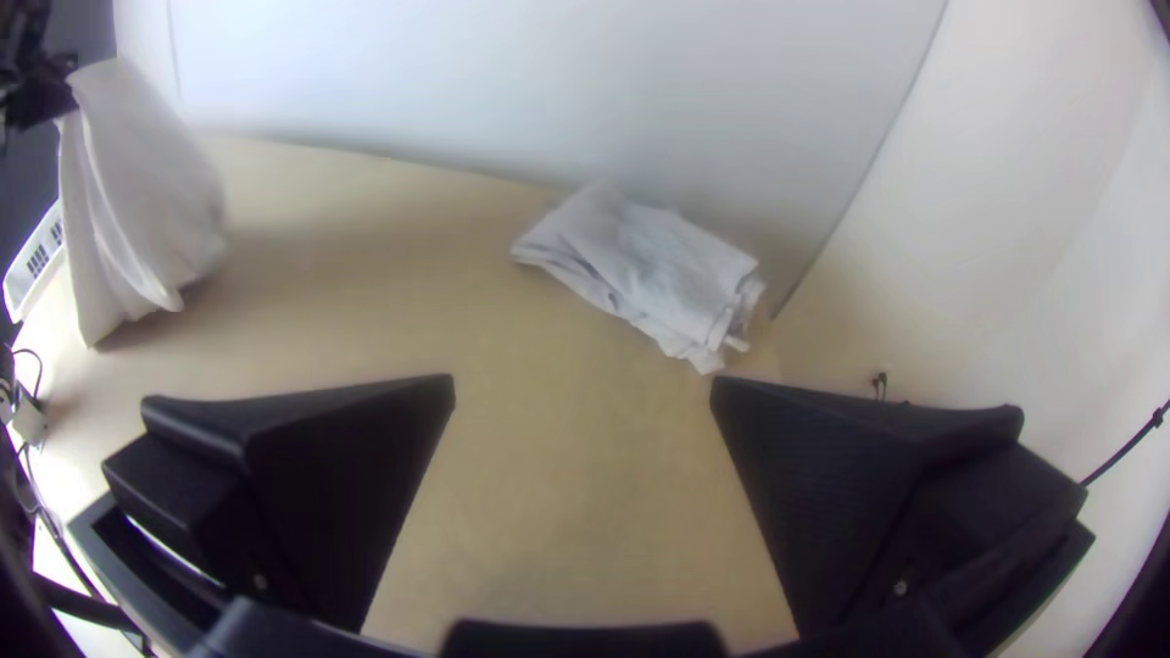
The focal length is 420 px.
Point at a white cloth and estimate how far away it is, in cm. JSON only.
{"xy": [635, 258], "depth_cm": 47.2}
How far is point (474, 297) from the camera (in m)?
0.448
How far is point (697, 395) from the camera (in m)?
0.413
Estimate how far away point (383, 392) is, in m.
0.076
